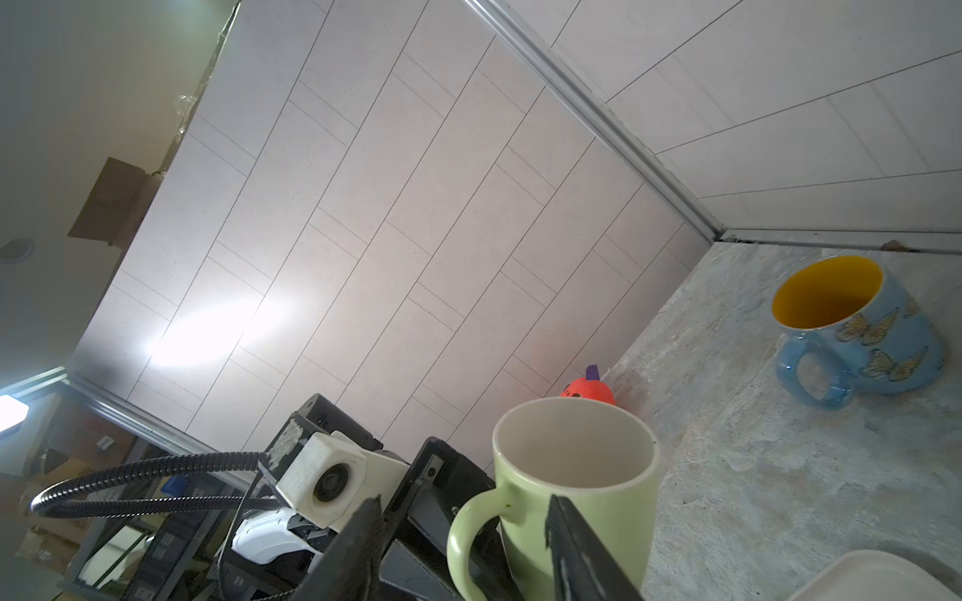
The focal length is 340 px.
Relative to my fingertips, how far to the side is the blue butterfly mug near <858, 328>, in metres? Leave out the unit. Positive means left.
=> -0.351
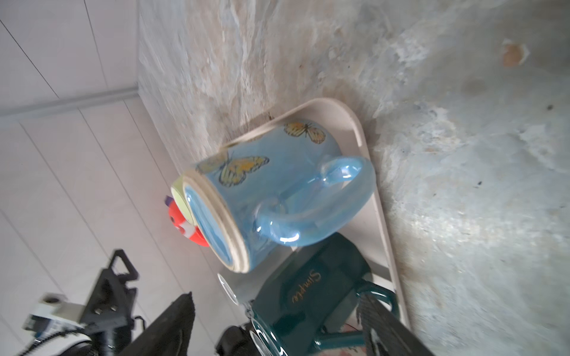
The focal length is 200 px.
Relative to my fingertips, how far to the side is the blue butterfly mug near <278, 184>, in metres? Leave out the unit. Positive means left.
=> -0.004
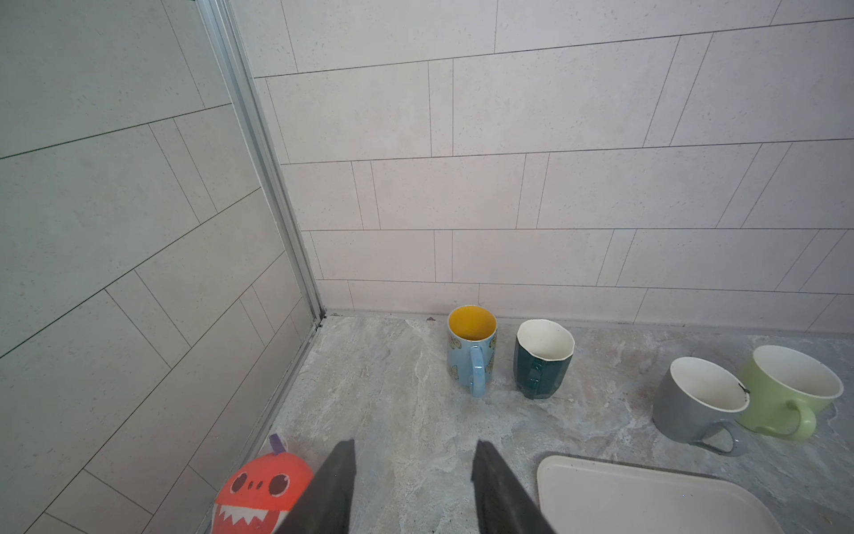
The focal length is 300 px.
Relative to my fingertips, how far to the side is the red plush toy near <264, 489>, in metres? Leave out the unit. Count left as positive.
=> +0.171
